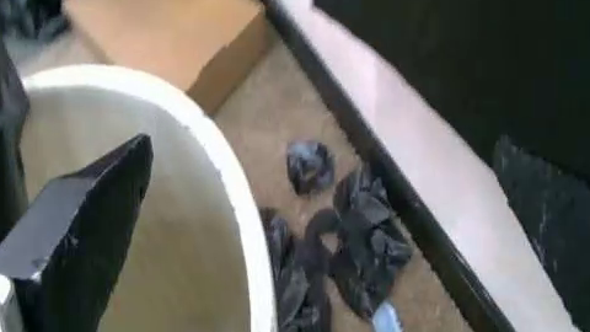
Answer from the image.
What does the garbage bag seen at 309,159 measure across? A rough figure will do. 6 cm
